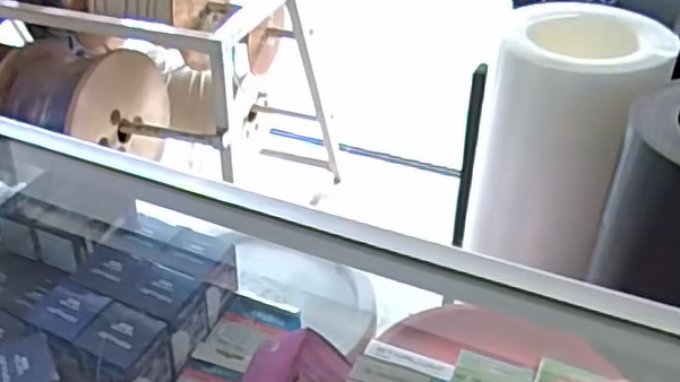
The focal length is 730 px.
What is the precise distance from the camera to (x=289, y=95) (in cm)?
244.3

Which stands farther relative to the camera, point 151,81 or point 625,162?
point 151,81

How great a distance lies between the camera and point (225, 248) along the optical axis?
0.634 metres

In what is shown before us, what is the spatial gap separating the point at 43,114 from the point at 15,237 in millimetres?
908

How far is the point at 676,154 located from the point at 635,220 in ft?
0.355

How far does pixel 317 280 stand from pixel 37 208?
49.9 cm

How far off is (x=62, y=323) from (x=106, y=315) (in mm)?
34

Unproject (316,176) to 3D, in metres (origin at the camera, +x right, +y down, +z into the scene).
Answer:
(-0.081, -0.046, 2.392)

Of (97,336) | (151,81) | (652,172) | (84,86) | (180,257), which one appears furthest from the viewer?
(151,81)

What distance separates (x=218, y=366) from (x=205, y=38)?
0.967 m

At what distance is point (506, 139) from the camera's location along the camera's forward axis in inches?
41.41

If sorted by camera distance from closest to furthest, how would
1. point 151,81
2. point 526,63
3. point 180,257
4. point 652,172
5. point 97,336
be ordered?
point 97,336, point 180,257, point 652,172, point 526,63, point 151,81

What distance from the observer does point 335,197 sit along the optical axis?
7.878ft

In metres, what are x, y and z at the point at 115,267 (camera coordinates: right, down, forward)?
(-0.187, 0.064, 0.594)

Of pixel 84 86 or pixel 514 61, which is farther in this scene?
pixel 84 86

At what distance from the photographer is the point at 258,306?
0.641 meters

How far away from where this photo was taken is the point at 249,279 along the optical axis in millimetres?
1022

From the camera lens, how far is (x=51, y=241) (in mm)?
602

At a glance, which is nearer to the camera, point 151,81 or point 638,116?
point 638,116

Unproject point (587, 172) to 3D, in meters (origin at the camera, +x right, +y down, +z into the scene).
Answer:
(0.341, -0.026, 1.070)

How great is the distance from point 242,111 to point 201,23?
741 mm

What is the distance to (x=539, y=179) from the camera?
1087mm

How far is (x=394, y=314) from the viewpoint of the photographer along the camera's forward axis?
3.188 ft
